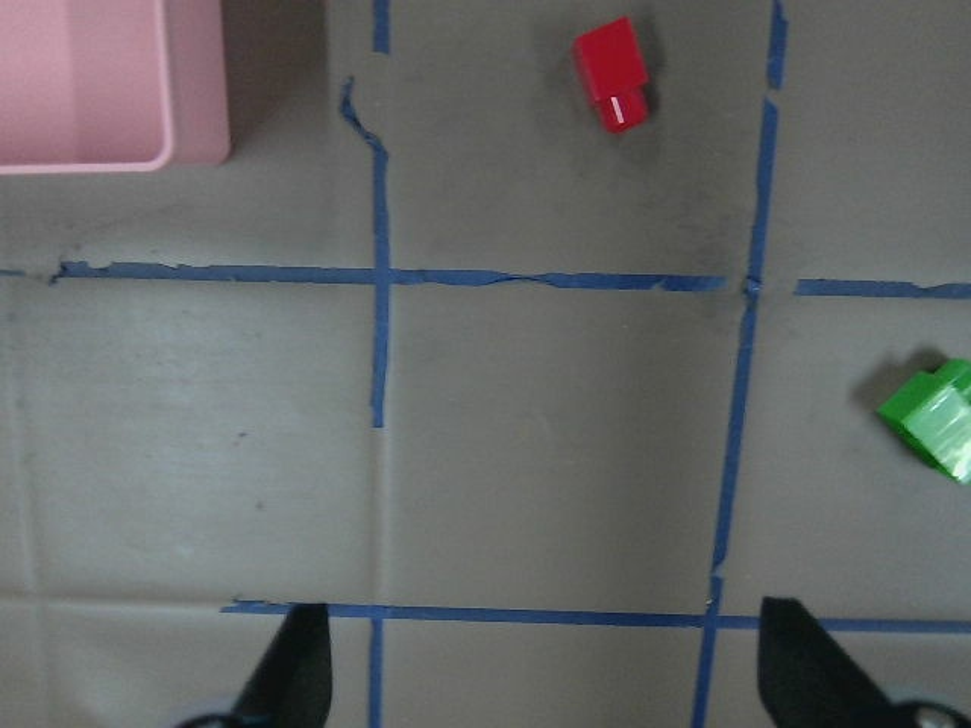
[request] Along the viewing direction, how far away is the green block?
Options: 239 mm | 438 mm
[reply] 438 mm
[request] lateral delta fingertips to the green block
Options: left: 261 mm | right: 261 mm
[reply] right: 261 mm
